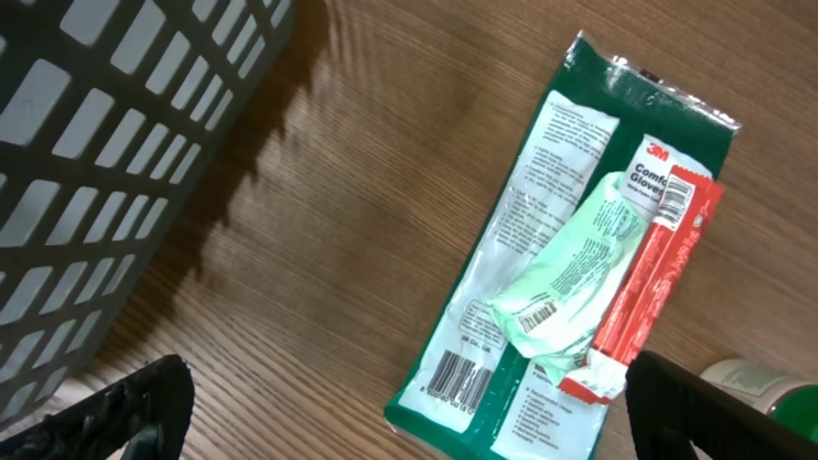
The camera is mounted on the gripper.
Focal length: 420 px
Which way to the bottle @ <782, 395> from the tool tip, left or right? right
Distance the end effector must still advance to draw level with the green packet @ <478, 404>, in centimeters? 12.2 centimeters
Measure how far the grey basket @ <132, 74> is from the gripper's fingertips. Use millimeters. 166 millimeters
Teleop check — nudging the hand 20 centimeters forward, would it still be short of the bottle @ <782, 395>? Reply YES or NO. NO
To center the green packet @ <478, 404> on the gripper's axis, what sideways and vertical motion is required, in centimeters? 4.4 centimeters to the right, 14.8 centimeters down
